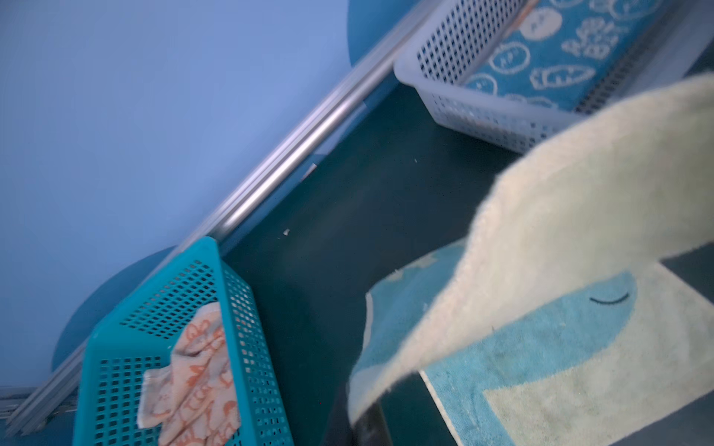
Work out how far the spot at pixel x=552, y=350 is from the camera's viewpoint.
A: 12 cm B: 49 cm C: 24 cm
=> C
Is the spot at pixel x=356, y=276 more distant from the camera than 80 cm?
A: No B: Yes
=> A
Any idea how far the spot at pixel x=356, y=276 is from the spot at pixel x=107, y=313?
A: 64 cm B: 42 cm
=> B
